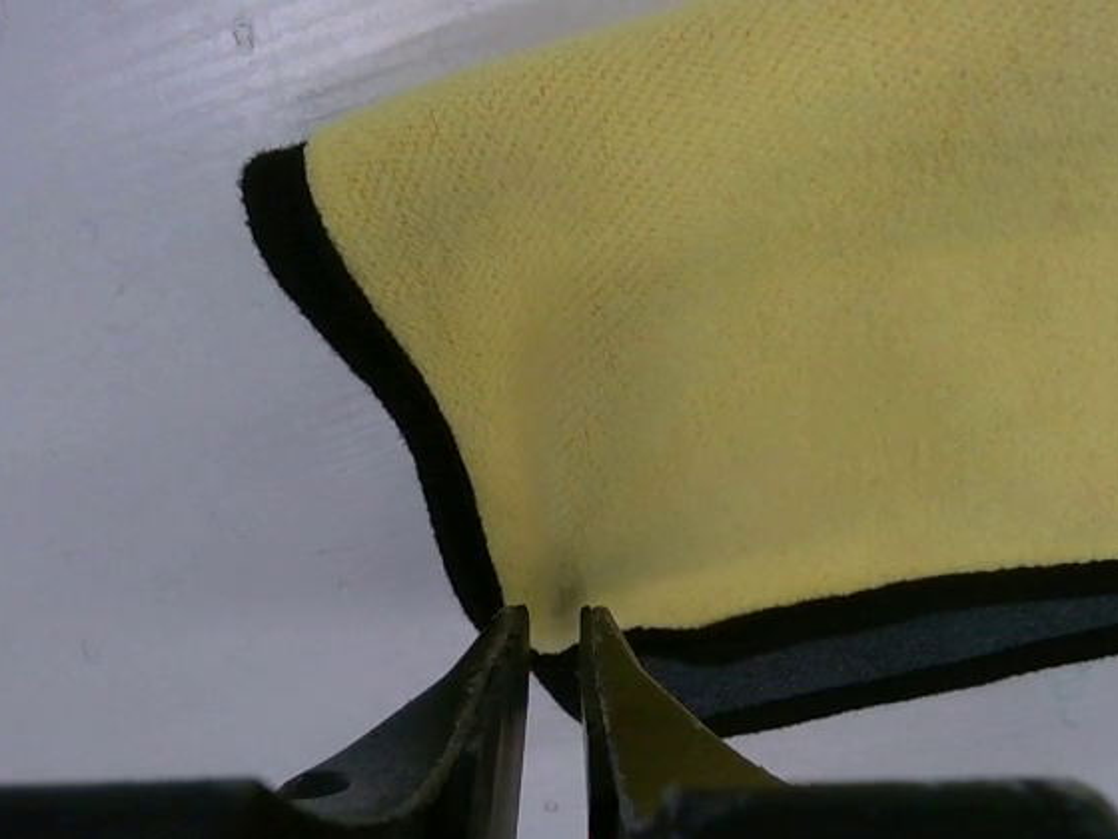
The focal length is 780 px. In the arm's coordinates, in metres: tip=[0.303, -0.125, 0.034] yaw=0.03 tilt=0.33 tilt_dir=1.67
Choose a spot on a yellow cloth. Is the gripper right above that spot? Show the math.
Yellow cloth: pixel (783, 300)
Spot straight below the gripper: (561, 568)
Gap right in the picture ~ 0.039 m
Gap up in the picture ~ 0.057 m
Picture right, in the arm's axes = (cos(yaw), sin(yaw)) = (cos(0.03), sin(0.03)) = (1.000, 0.030)
Picture up, in the arm's axes = (-sin(yaw), cos(yaw)) = (-0.030, 1.000)
Move = gap right * picture right + gap up * picture up = 0.039 * (1.000, 0.030) + 0.057 * (-0.030, 1.000) = (0.037, 0.058) m
Target = tip + move = (0.303, -0.125) + (0.037, 0.058) = (0.340, -0.067) m
Length of the move = sqrt(0.037**2 + 0.058**2) = 0.069 m
Lined up (within 0.02 m)? 0.069 >= 0.02, so no
